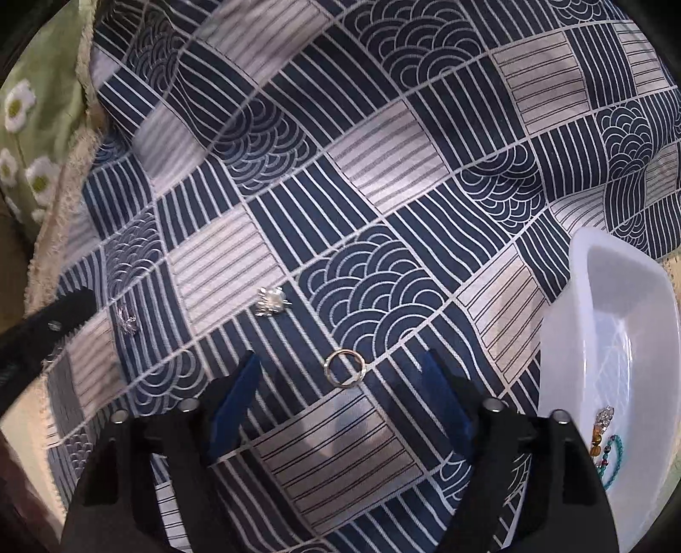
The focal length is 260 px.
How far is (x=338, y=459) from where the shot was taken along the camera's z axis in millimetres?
124

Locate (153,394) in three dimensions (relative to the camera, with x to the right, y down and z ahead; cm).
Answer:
(-12.8, 7.7, 13.5)

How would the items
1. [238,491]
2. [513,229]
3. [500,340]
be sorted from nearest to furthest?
[238,491], [500,340], [513,229]

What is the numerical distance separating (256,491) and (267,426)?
0.05 m

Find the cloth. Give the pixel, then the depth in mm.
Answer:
(383, 149), 181 mm

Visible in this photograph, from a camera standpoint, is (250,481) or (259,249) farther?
(259,249)

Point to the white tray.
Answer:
(566,323)

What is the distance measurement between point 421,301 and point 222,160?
202 mm

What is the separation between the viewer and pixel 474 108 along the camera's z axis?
0.14 meters

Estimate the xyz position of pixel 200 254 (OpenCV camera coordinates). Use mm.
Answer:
(-101, -21, 173)

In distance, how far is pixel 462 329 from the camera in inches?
5.83

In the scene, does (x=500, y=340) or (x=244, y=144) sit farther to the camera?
(x=244, y=144)

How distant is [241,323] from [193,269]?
0.06 meters

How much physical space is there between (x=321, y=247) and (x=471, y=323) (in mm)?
109

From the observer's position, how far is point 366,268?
166 millimetres

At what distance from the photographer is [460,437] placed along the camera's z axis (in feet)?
0.22

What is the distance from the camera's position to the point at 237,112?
163 millimetres

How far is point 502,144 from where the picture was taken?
0.15 meters

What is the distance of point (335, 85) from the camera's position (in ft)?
0.48
